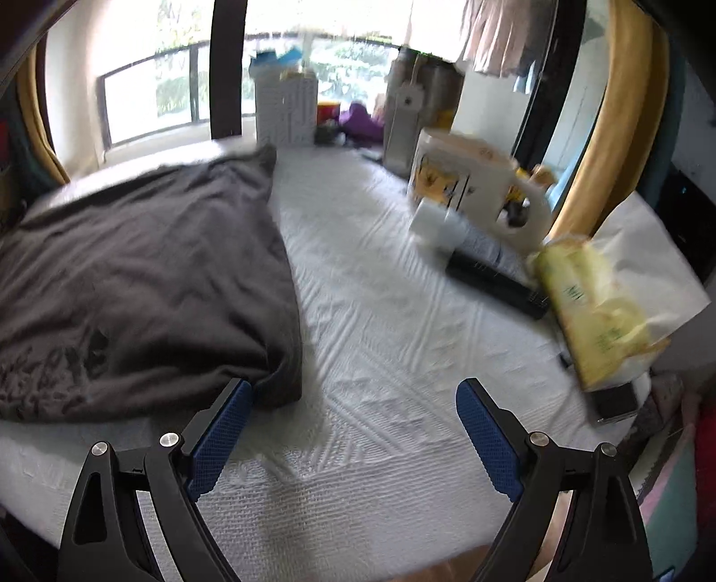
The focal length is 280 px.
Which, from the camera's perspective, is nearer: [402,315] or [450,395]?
[450,395]

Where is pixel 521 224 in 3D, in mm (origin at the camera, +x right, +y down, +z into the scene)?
(185, -92, 254)

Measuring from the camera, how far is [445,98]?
223 mm

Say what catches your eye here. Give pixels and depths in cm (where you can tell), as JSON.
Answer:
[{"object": "white basket", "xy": [287, 112], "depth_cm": 32.4}, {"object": "yellow tissue pack", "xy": [595, 305]}, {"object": "black remote", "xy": [492, 287], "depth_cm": 18.2}, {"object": "bear mug", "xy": [470, 179], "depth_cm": 18.9}]

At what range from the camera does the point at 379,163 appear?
1.101ft

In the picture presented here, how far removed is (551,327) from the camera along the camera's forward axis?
0.577 feet

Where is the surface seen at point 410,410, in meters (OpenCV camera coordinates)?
(0.028, 0.052, 0.132)

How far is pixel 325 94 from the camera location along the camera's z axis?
148.5 cm

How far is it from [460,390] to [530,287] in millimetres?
121

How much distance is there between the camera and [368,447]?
118mm

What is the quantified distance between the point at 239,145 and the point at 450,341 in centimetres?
43.8

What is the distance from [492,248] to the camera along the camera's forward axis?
19.3 centimetres

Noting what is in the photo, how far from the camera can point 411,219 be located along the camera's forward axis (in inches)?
9.70

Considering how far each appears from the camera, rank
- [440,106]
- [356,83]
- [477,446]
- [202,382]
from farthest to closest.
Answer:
[356,83], [440,106], [202,382], [477,446]

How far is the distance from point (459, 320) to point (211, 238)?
184 mm

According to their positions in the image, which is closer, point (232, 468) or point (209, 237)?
point (232, 468)

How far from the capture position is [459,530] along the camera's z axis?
3.55 inches

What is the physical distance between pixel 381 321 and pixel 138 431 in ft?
0.52
